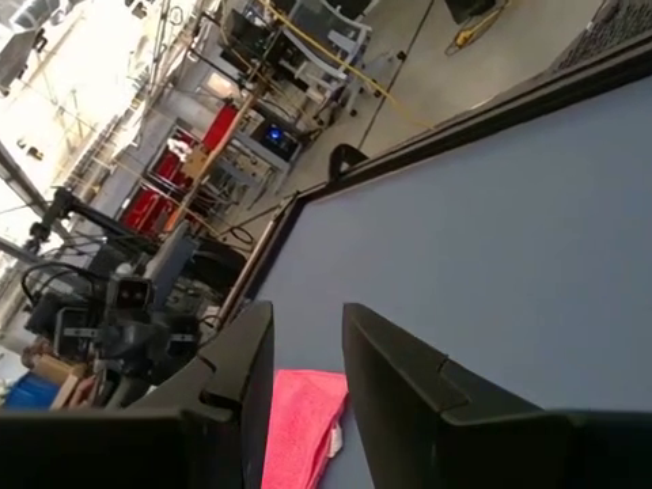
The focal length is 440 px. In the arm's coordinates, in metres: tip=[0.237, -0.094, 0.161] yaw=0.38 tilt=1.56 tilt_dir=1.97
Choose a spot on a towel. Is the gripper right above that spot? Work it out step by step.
Towel: pixel (303, 409)
Going straight down, the gripper lands: right of the image
Offset right in the image ≈ -0.176 m
Offset up in the image ≈ 0.225 m
Image right, in the arm's axes = (cos(yaw), sin(yaw)) = (cos(0.38), sin(0.38)) = (0.929, 0.371)
Image up, in the arm's axes = (-sin(yaw), cos(yaw)) = (-0.371, 0.929)
Move = offset right · image right + offset up · image up = -0.176 · (0.929, 0.371) + 0.225 · (-0.371, 0.929) = (-0.247, 0.144) m
New position = tip + move = (0.237, -0.094) + (-0.247, 0.144) = (-0.010, 0.050) m
Distance to move = √((-0.247)² + 0.144²) = 0.286 m
Lined up (within 0.02 m)? 0.286 ≥ 0.02, so no
